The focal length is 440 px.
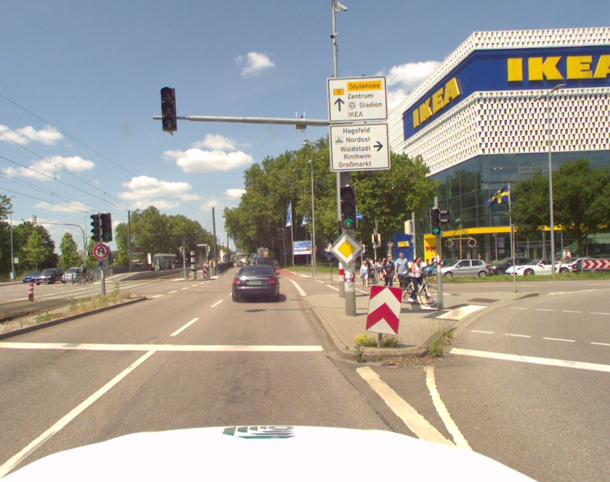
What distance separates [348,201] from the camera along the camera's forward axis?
52873 mm

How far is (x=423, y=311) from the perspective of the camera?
13.5m

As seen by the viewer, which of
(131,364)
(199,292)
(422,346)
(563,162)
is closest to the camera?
(131,364)

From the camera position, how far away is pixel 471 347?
8.01m

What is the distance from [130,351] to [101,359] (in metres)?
0.61

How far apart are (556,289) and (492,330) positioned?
15186mm

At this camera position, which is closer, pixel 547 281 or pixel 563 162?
pixel 547 281

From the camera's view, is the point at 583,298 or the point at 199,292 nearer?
the point at 583,298

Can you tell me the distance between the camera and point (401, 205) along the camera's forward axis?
54539mm

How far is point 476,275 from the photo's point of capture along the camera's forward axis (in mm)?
30467

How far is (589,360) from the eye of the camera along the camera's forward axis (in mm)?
7198

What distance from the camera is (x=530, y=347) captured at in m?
8.16

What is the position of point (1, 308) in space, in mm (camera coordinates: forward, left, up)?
(15547, 11901, -2604)

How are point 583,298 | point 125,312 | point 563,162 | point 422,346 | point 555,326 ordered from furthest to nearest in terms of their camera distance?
point 563,162, point 583,298, point 125,312, point 555,326, point 422,346

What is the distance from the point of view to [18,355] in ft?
22.3

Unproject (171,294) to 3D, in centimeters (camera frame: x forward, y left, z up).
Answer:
(2054, 665, -259)

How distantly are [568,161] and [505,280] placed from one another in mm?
25637

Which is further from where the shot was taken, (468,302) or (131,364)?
(468,302)

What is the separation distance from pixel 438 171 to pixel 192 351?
74.8 meters

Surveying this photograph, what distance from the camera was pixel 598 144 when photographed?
2626 inches

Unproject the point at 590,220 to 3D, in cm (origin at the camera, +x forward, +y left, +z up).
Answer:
(4717, -2774, 183)

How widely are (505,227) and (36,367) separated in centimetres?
6631

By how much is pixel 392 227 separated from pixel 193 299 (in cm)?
3883
